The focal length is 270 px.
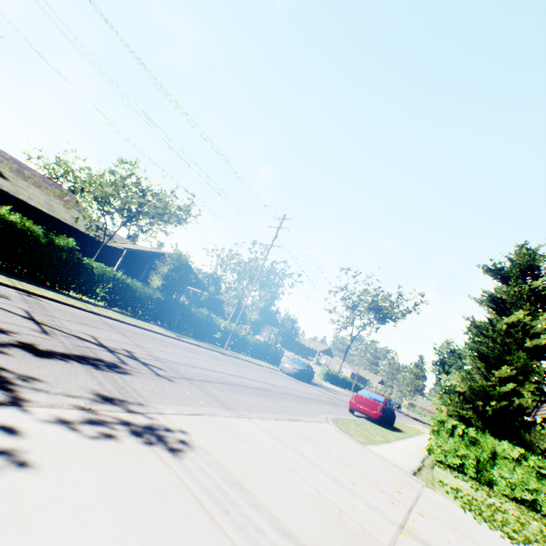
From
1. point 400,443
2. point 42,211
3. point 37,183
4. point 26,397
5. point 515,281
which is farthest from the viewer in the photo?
point 37,183

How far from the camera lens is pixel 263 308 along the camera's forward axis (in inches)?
1430

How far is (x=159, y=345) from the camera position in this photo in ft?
35.4

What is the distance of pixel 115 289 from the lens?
610 inches

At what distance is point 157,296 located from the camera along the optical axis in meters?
17.8

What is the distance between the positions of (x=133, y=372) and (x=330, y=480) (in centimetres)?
437

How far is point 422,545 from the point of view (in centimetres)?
378

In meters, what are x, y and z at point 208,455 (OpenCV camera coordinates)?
(-0.83, 2.36, 3.54)

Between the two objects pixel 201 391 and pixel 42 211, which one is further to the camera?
pixel 42 211

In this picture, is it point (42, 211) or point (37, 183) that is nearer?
point (42, 211)

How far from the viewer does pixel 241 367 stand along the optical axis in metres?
15.2

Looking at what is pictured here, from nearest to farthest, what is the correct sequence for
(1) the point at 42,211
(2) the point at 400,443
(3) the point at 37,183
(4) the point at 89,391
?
(4) the point at 89,391, (2) the point at 400,443, (1) the point at 42,211, (3) the point at 37,183

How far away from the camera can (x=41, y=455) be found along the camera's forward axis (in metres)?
2.34

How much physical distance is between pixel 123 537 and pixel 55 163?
86016 millimetres

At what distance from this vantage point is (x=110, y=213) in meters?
20.6

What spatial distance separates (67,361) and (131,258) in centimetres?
2829

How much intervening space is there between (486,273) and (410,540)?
16.9 m

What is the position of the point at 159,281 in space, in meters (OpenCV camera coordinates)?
(-9.48, 0.68, 22.89)

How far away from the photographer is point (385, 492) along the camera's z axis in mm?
5156

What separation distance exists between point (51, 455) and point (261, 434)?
3658 millimetres

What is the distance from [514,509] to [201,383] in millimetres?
10594

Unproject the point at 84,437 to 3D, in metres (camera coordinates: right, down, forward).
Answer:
(-1.98, 1.73, 2.87)

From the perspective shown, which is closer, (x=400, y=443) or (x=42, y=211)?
(x=400, y=443)
